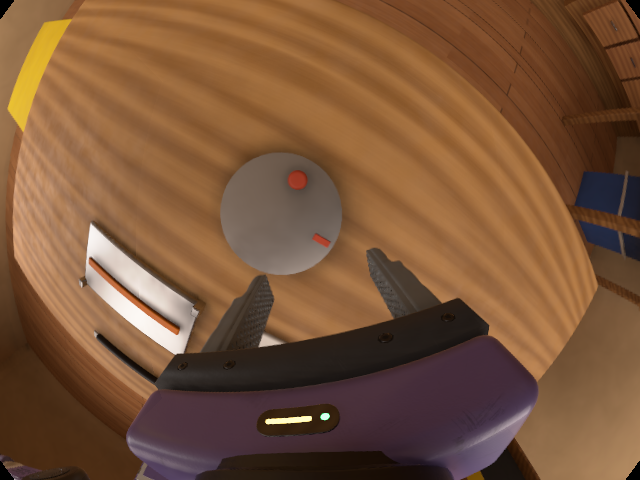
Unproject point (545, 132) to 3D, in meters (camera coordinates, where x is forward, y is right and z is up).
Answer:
(0.936, 1.533, 0.731)

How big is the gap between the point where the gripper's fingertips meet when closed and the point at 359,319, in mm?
164

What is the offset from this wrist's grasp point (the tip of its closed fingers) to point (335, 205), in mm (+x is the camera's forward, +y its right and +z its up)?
(70, 18, 66)

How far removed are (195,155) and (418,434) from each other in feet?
1.056

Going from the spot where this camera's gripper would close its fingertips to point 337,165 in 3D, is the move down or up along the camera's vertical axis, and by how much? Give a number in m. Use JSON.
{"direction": "up", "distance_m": 0.116}

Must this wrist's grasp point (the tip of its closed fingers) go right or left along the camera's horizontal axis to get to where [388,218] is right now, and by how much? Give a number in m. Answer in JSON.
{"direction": "right", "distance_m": 0.086}

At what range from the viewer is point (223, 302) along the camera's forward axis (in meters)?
0.304

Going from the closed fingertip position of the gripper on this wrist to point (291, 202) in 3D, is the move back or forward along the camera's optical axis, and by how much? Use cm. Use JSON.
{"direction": "forward", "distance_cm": 6.9}

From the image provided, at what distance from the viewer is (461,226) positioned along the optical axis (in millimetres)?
284

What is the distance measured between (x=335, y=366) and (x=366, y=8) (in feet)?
4.882

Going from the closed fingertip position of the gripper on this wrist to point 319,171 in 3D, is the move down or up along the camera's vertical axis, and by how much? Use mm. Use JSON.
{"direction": "up", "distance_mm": 102}

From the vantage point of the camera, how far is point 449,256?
294 mm

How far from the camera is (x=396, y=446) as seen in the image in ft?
0.097

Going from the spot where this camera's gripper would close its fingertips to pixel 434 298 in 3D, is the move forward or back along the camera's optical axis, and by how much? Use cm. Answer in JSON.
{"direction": "back", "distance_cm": 9.3}

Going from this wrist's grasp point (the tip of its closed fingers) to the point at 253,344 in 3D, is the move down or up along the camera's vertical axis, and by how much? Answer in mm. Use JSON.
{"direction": "down", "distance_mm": 31}

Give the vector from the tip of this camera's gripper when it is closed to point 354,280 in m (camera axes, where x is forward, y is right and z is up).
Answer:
(0.115, 0.046, -0.024)

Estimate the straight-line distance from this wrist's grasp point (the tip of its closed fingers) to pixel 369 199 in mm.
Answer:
134

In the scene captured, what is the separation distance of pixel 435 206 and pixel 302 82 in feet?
0.752

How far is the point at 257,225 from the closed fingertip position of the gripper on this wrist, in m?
0.111

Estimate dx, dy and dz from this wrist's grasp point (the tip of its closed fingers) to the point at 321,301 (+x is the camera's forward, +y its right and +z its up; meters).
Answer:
(0.122, 0.003, -0.053)
